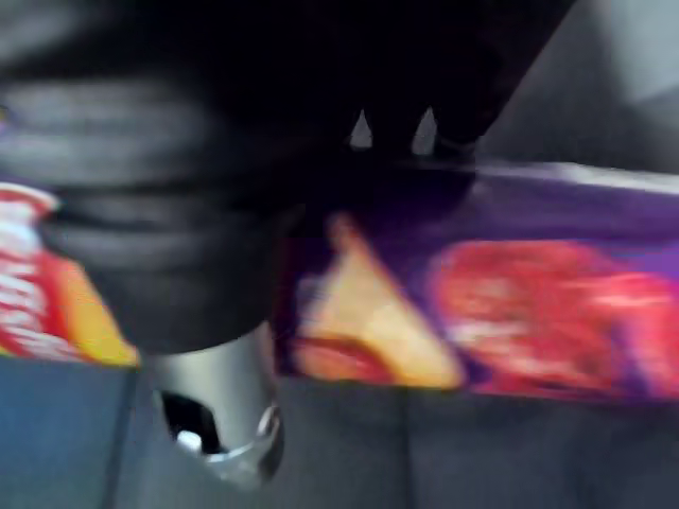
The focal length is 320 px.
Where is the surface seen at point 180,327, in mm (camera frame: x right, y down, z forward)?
(-26, 10, 55)

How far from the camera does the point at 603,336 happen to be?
7.7 centimetres

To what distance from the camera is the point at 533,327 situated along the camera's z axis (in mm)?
77

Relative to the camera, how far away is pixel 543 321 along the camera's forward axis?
0.076 meters

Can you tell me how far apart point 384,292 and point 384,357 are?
0.67 inches

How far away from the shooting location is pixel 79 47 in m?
0.035

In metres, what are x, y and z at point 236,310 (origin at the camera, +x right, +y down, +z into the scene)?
(-0.017, 0.008, 0.058)

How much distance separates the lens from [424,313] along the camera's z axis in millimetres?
77

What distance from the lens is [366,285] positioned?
0.075 m

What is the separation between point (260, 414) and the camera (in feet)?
0.231

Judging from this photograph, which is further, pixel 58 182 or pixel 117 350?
pixel 117 350

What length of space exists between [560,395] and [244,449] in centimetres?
7.8

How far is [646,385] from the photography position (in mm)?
79

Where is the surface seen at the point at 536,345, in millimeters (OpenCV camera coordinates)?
(49, 19, 77)

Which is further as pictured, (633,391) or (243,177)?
(633,391)

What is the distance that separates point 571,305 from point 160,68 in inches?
3.58

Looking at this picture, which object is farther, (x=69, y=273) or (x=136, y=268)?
(x=69, y=273)

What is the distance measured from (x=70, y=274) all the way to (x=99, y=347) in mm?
20

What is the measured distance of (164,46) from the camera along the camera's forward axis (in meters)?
0.036
